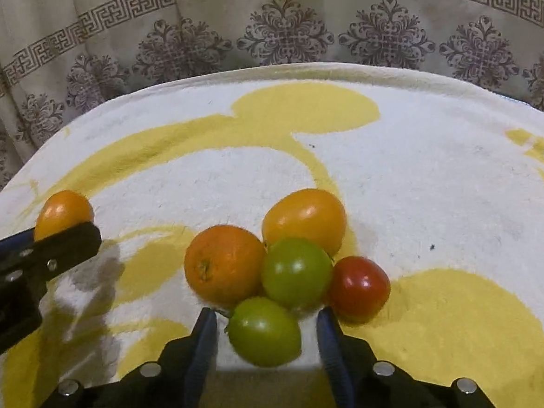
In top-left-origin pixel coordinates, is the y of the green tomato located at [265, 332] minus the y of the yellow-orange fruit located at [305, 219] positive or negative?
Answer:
Positive.
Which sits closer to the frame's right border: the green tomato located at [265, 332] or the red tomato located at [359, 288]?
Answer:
The red tomato.
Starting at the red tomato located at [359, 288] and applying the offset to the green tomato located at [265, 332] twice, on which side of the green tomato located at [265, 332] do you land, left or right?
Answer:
Left.
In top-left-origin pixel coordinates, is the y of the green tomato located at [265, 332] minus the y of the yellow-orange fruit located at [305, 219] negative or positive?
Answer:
Positive.
